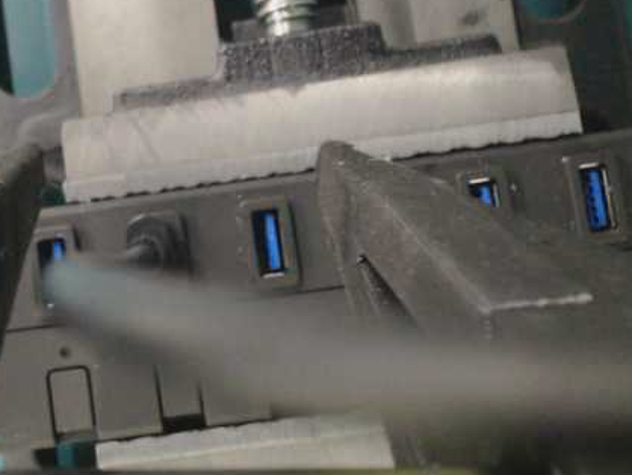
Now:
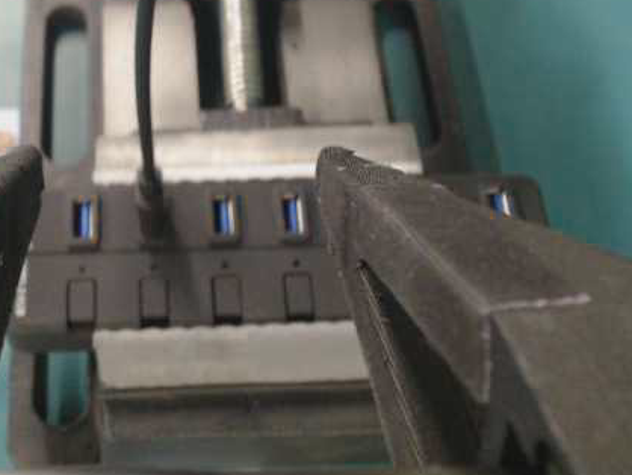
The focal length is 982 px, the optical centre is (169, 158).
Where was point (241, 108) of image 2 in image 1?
[282, 28]
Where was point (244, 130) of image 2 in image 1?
[290, 80]
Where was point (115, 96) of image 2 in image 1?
[86, 2]
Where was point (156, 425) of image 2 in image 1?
out of view
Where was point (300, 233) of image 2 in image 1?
hidden
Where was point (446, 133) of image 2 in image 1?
out of view
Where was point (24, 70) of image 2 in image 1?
out of view
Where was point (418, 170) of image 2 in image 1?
[572, 126]
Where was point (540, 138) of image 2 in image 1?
out of view
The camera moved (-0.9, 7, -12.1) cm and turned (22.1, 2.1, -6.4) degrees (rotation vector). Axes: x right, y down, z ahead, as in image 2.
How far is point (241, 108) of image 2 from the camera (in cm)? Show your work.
In image 1: (282, 28)
Lens distortion: small
Corrected for the turn = (282, 28) rotated by (-22.1, -2.1, 6.4) degrees = (240, 424)
Disparity in y = 424 - 108 = 316 px
Pixels from centre = 424 - 158 = 266 px
Depth = (focal length · move down - pixels from centre · move ahead) / disparity = (982 · 7 - 266 · (-12.1)) / 316 = (6874 - (-3218.6)) / 316 = 10092.6 / 316 = 31.9 cm
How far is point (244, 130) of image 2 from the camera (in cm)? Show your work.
In image 1: (290, 80)
Lens distortion: small
Corrected for the turn = (290, 80) rotated by (-22.1, -2.1, 6.4) degrees = (244, 480)
Disparity in y = 480 - 130 = 350 px
Pixels from centre = 480 - 158 = 322 px
Depth = (focal length · move down - pixels from centre · move ahead) / disparity = (982 · 7 - 322 · (-12.1)) / 350 = (6874 - (-3896.2)) / 350 = 10770.2 / 350 = 30.8 cm
